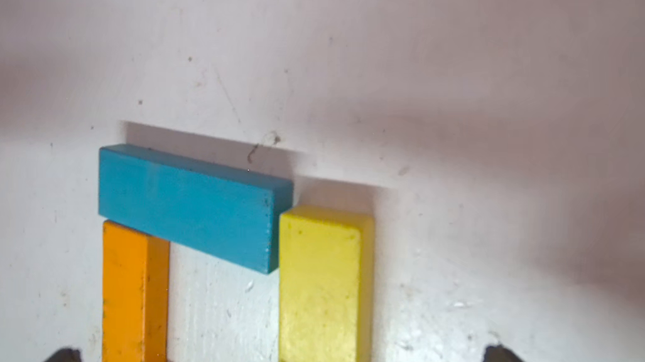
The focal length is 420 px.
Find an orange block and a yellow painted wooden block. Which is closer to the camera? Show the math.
Orange block: pixel (133, 253), depth ≈ 18.4 cm
Yellow painted wooden block: pixel (326, 240), depth ≈ 13.6 cm
Compare the depths: 13.6 < 18.4
Closer to the camera: yellow painted wooden block
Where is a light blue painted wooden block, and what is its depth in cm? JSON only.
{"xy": [208, 206], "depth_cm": 15.9}
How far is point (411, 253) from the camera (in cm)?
13.9
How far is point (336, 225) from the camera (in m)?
0.14
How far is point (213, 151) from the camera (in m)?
0.17
